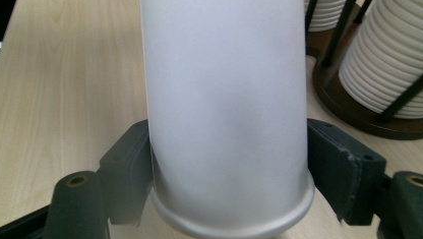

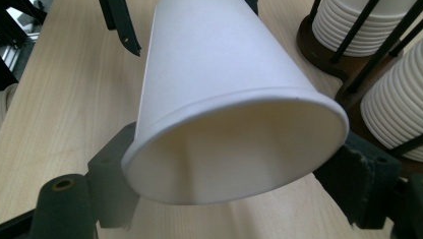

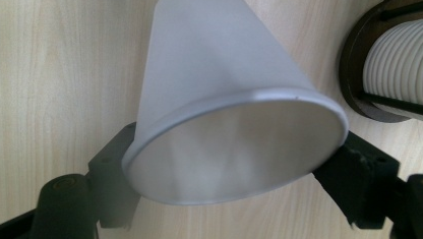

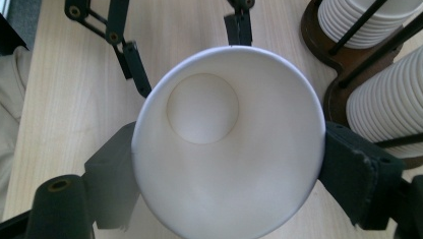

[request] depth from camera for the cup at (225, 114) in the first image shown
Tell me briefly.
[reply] Somewhere near 0.06 m.
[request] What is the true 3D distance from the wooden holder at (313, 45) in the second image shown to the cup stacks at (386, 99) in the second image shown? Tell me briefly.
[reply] That's roughly 0.10 m.
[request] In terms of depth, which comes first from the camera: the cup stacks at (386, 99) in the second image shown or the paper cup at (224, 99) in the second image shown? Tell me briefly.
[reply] The paper cup is in front.
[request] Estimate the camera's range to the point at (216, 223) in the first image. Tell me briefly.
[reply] Approximately 0.07 m.
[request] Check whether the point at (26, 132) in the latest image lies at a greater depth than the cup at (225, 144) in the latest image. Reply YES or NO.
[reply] YES
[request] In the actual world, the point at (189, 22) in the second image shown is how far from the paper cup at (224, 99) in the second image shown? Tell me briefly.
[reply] I get 0.04 m.
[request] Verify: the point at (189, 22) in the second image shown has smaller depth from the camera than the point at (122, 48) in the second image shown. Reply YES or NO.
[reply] YES
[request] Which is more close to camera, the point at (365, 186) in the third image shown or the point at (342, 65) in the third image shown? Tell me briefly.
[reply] The nearer one is the point at (365, 186) in the third image shown.
